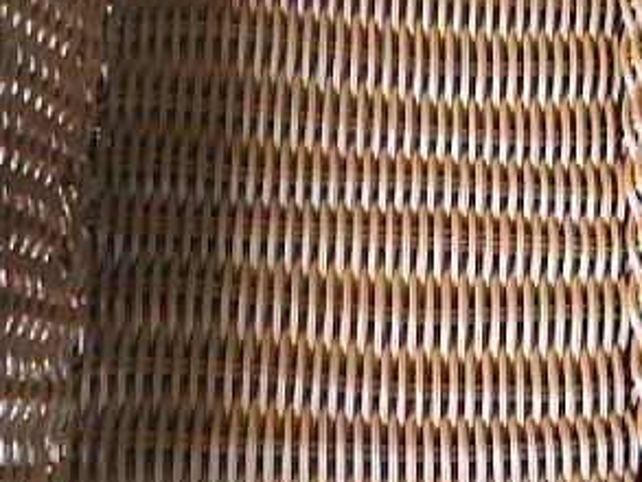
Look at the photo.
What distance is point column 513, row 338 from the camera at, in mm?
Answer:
Roughly 325 mm
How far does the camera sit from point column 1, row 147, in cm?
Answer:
Roughly 30.1 cm
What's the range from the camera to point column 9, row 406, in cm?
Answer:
Roughly 28.8 cm
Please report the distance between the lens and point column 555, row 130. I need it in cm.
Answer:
Roughly 34.9 cm
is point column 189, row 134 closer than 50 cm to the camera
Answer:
Yes
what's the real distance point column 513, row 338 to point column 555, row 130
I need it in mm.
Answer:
Roughly 72 mm
